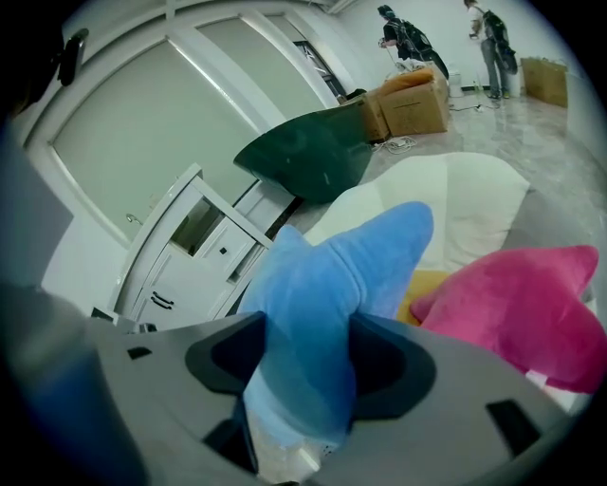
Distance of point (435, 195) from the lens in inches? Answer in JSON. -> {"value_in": 12.7}
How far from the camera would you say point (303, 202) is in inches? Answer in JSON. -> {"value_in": 55.6}
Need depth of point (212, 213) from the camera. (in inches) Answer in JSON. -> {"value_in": 37.3}
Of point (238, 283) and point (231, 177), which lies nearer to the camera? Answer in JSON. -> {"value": "point (238, 283)"}
